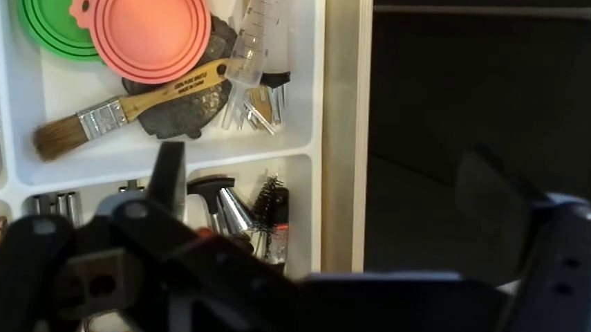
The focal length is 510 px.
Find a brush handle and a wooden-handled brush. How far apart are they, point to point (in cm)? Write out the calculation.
Brush handle: pixel (209, 75), depth ≈ 40.6 cm
Wooden-handled brush: pixel (76, 129), depth ≈ 37.7 cm
Difference in the image plane ≈ 10.6 cm
Depth difference = 40.6 - 37.7 = 2.9 cm
Distance = √(difference in the image plane² + depth difference²) = √(10.6² + 2.9²) = 11.0 cm
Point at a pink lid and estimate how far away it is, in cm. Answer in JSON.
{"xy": [144, 13], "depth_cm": 37.8}
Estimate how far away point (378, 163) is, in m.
0.854
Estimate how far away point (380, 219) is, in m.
0.848
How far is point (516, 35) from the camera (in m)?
0.610
